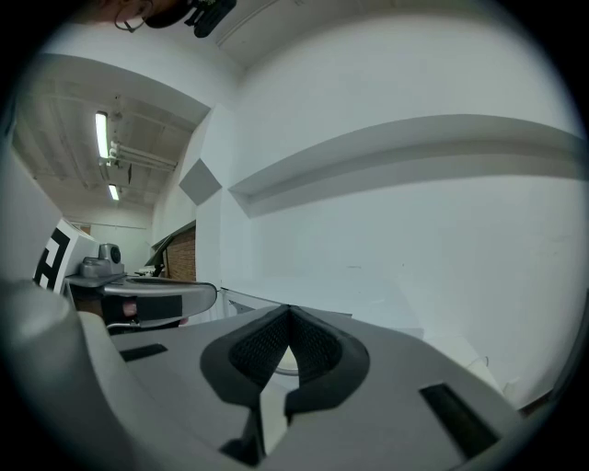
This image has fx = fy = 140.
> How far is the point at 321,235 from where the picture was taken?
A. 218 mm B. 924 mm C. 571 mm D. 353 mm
C
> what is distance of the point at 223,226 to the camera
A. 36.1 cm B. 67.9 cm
B
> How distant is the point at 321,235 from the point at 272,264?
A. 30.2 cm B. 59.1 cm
A
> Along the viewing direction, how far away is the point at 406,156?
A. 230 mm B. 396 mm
B
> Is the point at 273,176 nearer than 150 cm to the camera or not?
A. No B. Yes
B
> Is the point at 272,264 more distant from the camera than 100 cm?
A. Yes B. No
B
